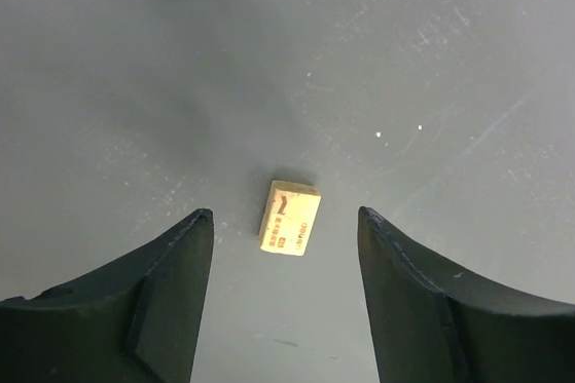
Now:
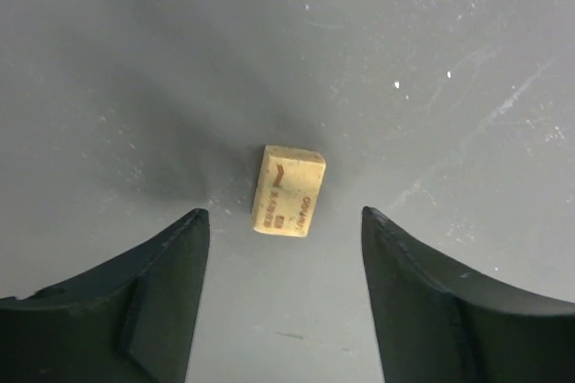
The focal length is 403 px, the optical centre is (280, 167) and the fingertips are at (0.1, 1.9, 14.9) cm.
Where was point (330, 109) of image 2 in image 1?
[325, 152]
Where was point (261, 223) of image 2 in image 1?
[267, 243]
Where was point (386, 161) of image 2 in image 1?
[370, 195]
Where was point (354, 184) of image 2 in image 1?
[344, 212]
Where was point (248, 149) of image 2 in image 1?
[258, 182]
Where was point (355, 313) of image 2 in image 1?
[343, 325]
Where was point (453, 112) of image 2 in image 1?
[424, 157]
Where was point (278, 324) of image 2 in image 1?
[276, 333]
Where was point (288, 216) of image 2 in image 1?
[289, 237]
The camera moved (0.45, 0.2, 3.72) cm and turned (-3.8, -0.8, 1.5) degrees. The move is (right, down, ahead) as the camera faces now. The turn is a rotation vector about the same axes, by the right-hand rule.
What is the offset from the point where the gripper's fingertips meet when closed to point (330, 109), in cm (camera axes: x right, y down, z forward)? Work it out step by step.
Match in image 1: (325, 152)
Lens distortion: small
Corrected for the turn = (325, 152) rotated by (3.8, 0.8, -1.5) degrees = (330, 124)
Shift in y = 124 − 109 = 15 px
Pixels from centre = 124 − 167 = -43 px
Depth = (focal length × move down − pixels from centre × move ahead) ÷ shift = (403 × 0.2 − (-43) × 3.72) ÷ 15 = (80.6 − (-159.96)) ÷ 15 = 240.56 ÷ 15 = 16.0 cm
Right of the camera = (x − centre x) × depth ÷ focal length = (330 − 280) × 16.0 ÷ 403 = 2.0 cm
Down from the camera = (y − centre y) × depth ÷ focal length = (109 − 167) × 16.0 ÷ 403 = -2.3 cm
From the fingertips = (right, down, depth) − fingertips = (2.0, -2.3, 16.0) − (0.1, 1.9, 14.9) = (1.9, -4.2, 1.1) cm
Between the fingers? no
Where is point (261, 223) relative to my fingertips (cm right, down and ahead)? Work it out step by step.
Match in image 1: (267, 243)
Lens distortion: small
Corrected for the turn = (267, 243) rotated by (3.8, 0.8, -1.5) degrees = (274, 216)
Shift in x = 274 − 261 = 13 px
Pixels from centre = 274 − 280 = -6 px
Depth = (focal length × move right − pixels from centre × move ahead) ÷ shift = (403 × 0.45 − (-6) × 3.72) ÷ 13 = (181.35 − (-22.32)) ÷ 13 = 203.67 ÷ 13 = 15.7 cm
Right of the camera = (x − centre x) × depth ÷ focal length = (261 − 280) × 15.7 ÷ 403 = -0.7 cm
Down from the camera = (y − centre y) × depth ÷ focal length = (223 − 167) × 15.7 ÷ 403 = 2.2 cm
From the fingertips = (right, down, depth) − fingertips = (-0.7, 2.2, 15.7) − (0.1, 1.9, 14.9) = (-0.8, 0.3, 0.8) cm
Between the fingers? yes
